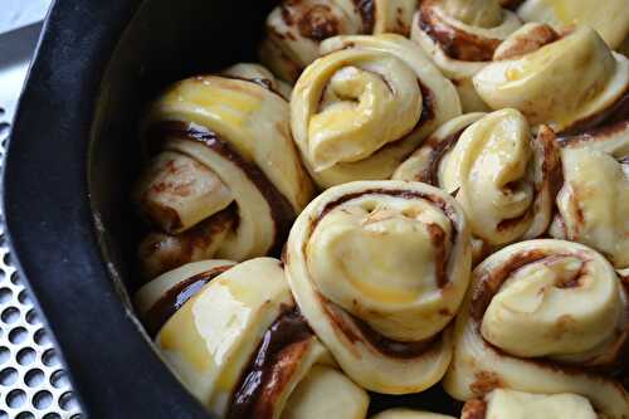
[request] Judging by the image, how wide do you think the spiral dough swirl at (381,279) is (cm)? Answer in JSON.
[reply] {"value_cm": 6.1}
[request] Can you estimate how long the chocolate swirl roll at (254,349) is (cm)? Answer in JSON.
[reply] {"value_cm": 7.4}
[request] How far back from the lens is the chocolate swirl roll at (254,349) (cm)? Answer in JSON.
[reply] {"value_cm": 37.2}
